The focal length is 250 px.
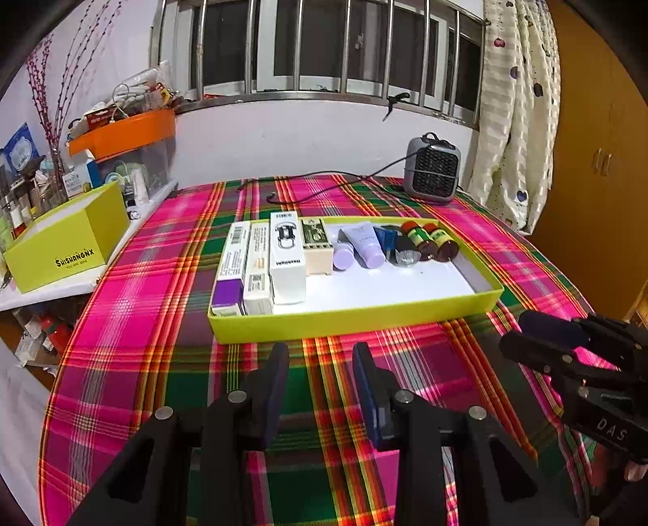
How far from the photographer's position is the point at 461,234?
36.6 cm

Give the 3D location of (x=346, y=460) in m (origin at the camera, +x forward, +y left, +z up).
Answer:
(0.128, -0.016, -0.111)

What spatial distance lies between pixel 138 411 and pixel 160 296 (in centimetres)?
13.2

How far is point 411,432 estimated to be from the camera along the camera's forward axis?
0.060m

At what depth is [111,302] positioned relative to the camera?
0.217 metres

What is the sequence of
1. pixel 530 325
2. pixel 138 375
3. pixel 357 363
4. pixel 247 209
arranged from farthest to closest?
pixel 247 209
pixel 138 375
pixel 530 325
pixel 357 363

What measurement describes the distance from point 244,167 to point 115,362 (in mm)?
656

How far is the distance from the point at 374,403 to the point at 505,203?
978 mm

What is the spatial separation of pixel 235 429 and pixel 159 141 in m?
0.705

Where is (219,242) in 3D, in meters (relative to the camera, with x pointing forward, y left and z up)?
(0.313, 0.139, 0.058)

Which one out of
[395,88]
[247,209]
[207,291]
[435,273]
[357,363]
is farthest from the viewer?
[395,88]

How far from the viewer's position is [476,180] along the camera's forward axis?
753 mm

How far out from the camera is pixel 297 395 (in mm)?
164

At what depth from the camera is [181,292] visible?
23.8 cm

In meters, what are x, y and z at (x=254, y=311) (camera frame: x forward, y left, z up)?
(0.192, 0.054, -0.021)

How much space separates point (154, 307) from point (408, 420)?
25.4 centimetres

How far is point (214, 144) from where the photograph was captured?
1.946 feet

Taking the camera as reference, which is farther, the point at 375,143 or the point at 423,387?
the point at 375,143

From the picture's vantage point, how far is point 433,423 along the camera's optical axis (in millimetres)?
62

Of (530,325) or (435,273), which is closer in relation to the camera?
(530,325)

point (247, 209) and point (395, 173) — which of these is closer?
point (247, 209)

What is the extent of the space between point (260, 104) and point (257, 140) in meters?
0.111

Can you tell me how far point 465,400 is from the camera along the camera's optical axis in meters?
0.157
